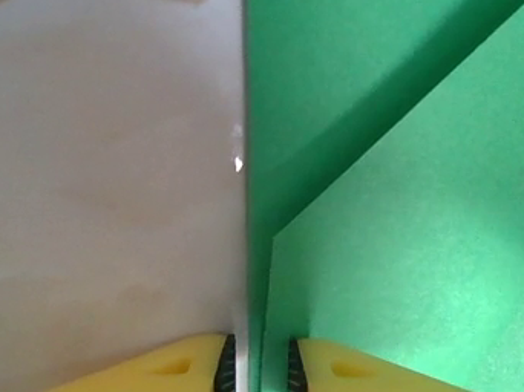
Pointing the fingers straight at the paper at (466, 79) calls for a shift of 3 cm to the right and 4 cm up.
